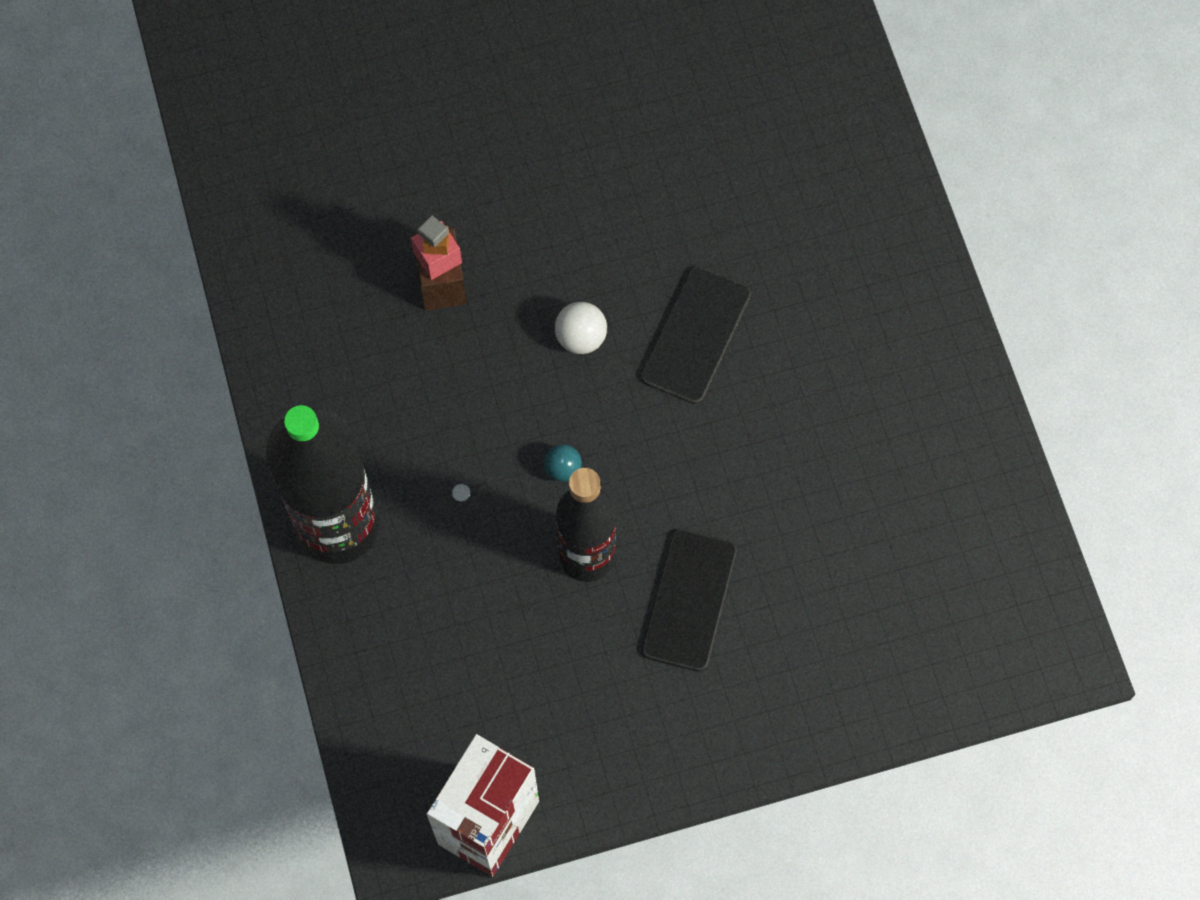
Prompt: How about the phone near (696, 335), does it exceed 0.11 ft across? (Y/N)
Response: Y.

